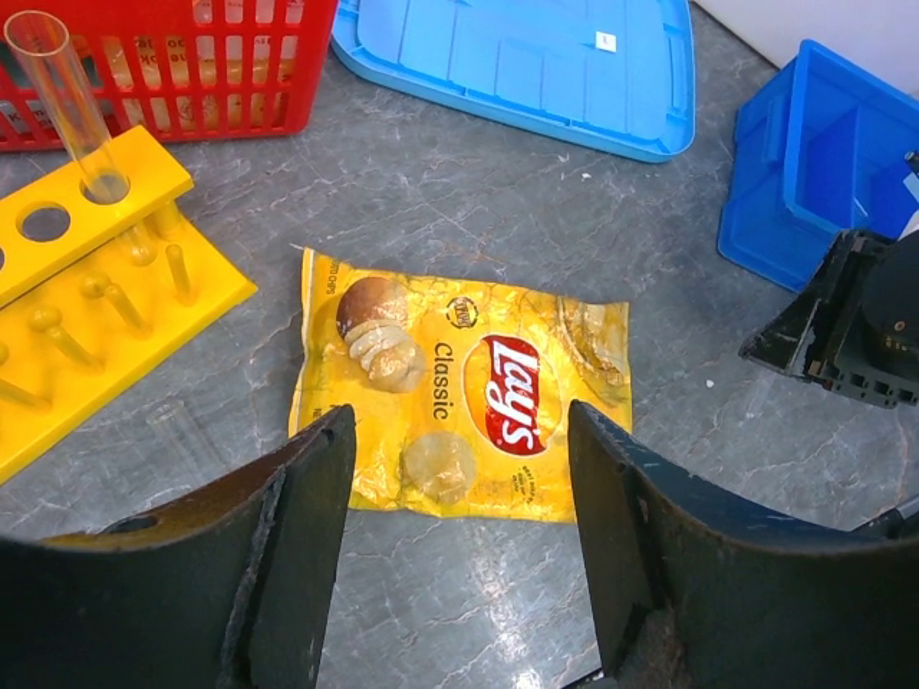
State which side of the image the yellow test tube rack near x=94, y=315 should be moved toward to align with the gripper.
right

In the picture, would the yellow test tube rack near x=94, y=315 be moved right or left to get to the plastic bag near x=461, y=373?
right

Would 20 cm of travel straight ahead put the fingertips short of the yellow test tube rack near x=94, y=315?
no

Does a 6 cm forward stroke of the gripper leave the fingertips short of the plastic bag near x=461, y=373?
yes

